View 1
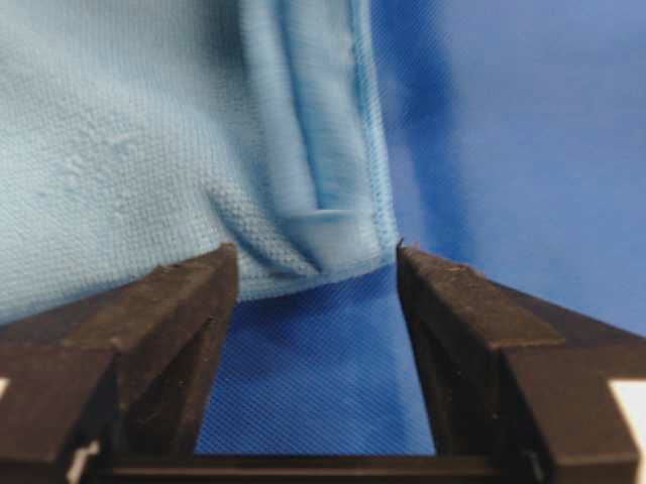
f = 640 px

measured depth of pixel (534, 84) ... 22.0 cm
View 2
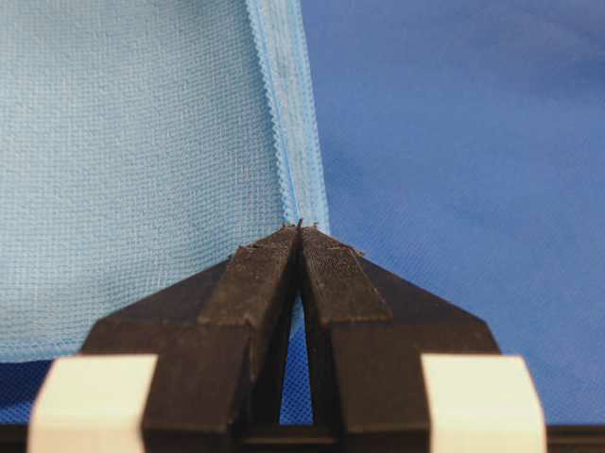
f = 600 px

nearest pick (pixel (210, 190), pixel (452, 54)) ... pixel (210, 190)
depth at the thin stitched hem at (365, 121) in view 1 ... 19.6 cm
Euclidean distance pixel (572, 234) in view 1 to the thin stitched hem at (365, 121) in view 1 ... 7.5 cm
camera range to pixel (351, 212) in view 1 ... 18.4 cm
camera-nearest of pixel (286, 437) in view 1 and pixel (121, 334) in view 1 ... pixel (121, 334) in view 1
